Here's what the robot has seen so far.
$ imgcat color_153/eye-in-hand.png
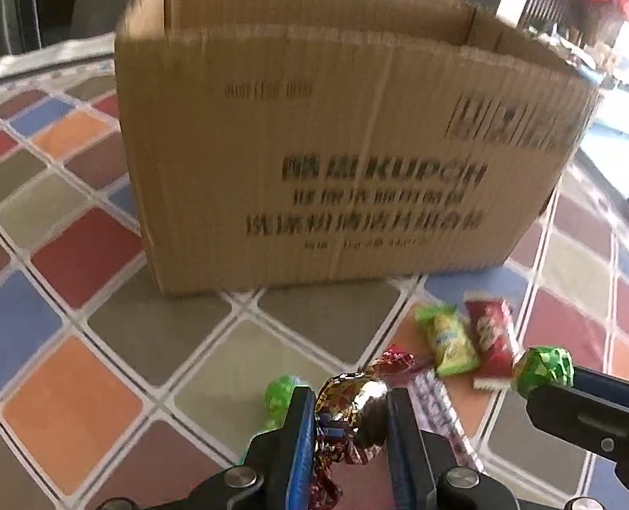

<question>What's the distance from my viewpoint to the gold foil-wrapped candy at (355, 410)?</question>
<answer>I'd estimate 11 centimeters.</answer>
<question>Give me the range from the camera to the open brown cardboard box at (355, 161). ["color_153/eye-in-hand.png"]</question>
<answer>The depth is 18 centimeters.</answer>
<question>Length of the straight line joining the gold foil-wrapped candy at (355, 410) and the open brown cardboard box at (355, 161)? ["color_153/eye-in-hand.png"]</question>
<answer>Best guess: 11 centimeters.</answer>
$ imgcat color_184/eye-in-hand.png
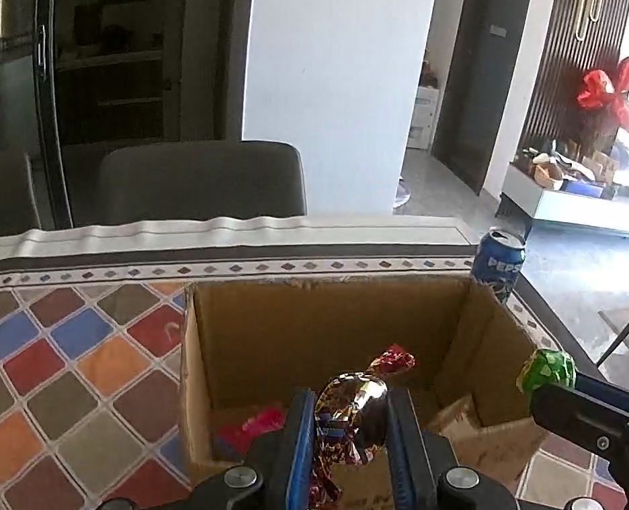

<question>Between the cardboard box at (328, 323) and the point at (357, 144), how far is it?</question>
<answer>About 124 centimeters.</answer>
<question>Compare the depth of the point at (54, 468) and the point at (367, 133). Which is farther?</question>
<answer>Farther: the point at (367, 133)</answer>
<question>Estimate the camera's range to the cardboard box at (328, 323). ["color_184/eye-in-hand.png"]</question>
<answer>Estimated at 32 centimeters.</answer>
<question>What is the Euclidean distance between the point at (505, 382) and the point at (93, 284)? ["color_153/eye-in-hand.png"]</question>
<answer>Best guess: 26 centimeters.</answer>
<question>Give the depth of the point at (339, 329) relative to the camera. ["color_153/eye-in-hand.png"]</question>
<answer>Depth: 23 centimeters.</answer>
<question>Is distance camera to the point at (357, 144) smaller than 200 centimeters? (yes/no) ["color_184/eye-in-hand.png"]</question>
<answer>yes</answer>
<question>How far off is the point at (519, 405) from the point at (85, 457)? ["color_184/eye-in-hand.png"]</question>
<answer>Straight line: 38 centimeters.</answer>
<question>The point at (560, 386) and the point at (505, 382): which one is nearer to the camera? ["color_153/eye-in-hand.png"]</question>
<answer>That's the point at (560, 386).</answer>
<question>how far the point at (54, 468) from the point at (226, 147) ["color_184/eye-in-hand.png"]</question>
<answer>approx 57 centimeters</answer>
